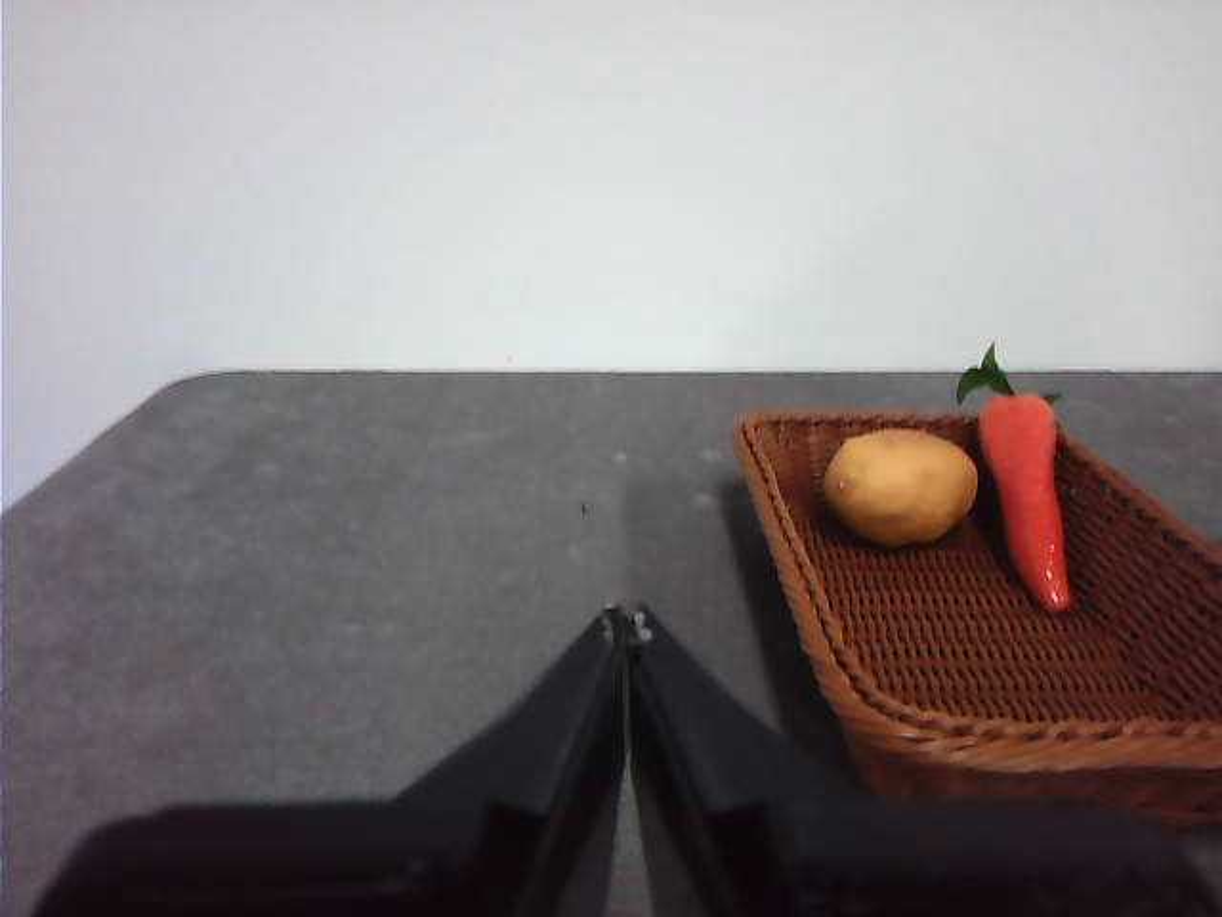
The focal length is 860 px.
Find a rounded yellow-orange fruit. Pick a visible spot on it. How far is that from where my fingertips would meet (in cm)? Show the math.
Where the fingertips would meet: at (632, 668), depth ≈ 12.3 cm
Rounded yellow-orange fruit: at (902, 486), depth ≈ 44.0 cm
Ahead = object depth − fingertip depth = 44.0 − 12.3 = 31.7 cm
Right of the fingertips ≈ 13.9 cm
Down from the fingertips ≈ -1.6 cm
Straight-line distance = √(ahead² + right² + down²) = √(31.7² + 13.9² + (-1.6)²) = 34.7 cm
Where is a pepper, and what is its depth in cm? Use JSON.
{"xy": [1016, 425], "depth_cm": 47.9}
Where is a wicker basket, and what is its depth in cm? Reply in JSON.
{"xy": [965, 692], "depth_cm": 36.0}
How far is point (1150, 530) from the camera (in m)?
0.407
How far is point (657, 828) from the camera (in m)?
0.098
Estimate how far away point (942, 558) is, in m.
0.464
